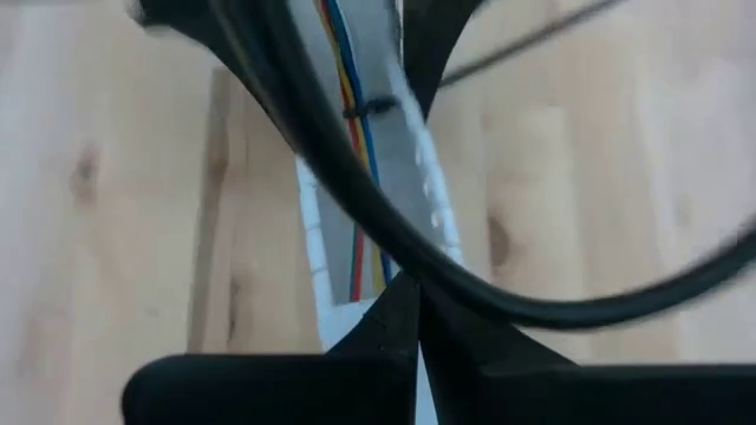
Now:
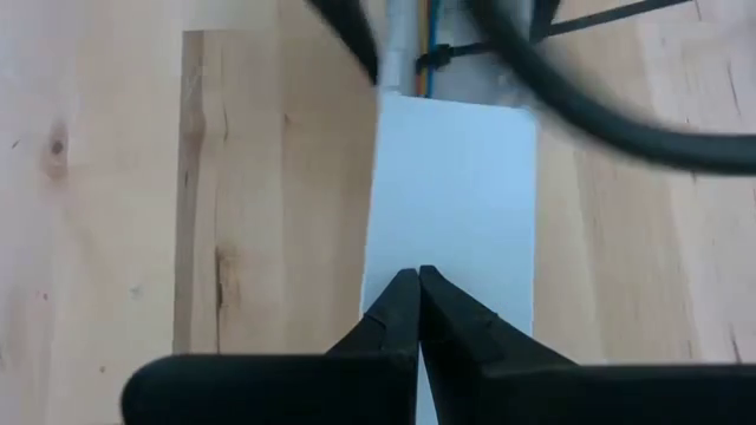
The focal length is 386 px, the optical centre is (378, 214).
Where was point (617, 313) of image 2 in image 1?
hidden
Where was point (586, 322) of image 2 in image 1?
hidden
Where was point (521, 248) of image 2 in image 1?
hidden
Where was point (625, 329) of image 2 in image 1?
hidden
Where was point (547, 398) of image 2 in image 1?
on the gripper
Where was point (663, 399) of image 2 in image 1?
on the gripper
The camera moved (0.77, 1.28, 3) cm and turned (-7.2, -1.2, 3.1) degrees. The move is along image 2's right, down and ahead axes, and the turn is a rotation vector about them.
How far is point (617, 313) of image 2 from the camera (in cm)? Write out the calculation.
Same point in image 1: hidden, so can't triangulate
Depth by eye ≈ 14.2 cm
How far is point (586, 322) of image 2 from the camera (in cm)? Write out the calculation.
Same point in image 1: hidden, so can't triangulate
Depth by eye ≈ 14.1 cm
